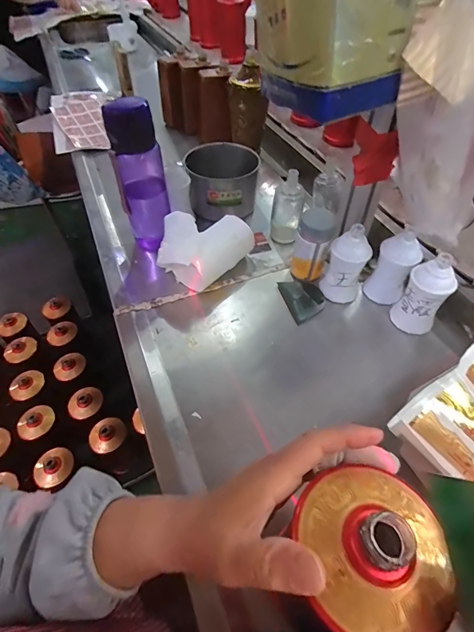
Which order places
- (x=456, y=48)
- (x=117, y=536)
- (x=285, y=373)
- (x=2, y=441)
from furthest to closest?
(x=2, y=441) > (x=285, y=373) > (x=456, y=48) > (x=117, y=536)

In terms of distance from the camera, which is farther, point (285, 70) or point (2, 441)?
point (2, 441)

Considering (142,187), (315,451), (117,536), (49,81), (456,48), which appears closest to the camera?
(315,451)

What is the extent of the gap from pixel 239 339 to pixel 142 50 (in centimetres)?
158.6

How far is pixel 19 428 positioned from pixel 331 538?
910 millimetres

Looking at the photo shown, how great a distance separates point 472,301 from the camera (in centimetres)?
49.5

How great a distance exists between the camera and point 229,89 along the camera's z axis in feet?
2.466

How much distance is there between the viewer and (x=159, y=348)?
19.01 inches

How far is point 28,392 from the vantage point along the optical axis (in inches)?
35.45

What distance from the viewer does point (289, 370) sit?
503 millimetres

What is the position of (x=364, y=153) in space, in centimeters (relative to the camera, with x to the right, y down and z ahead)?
(16.9, -21.5, 46.1)

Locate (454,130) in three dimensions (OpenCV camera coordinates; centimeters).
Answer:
(21.8, -18.6, 35.0)

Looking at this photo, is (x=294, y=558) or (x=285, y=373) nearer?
(x=294, y=558)

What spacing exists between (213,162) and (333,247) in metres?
0.332

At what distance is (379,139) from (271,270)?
0.243 metres

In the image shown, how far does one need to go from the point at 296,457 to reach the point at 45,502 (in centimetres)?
21.3

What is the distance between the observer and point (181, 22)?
1.491 meters

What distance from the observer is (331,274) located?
0.517 m

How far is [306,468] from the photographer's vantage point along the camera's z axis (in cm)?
22.2

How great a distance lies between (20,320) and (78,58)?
1.080 m

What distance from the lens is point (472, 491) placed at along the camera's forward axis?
178 millimetres

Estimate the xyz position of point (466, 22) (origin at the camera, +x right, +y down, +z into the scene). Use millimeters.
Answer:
(193, -248, 294)

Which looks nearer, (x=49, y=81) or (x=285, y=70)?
(x=285, y=70)
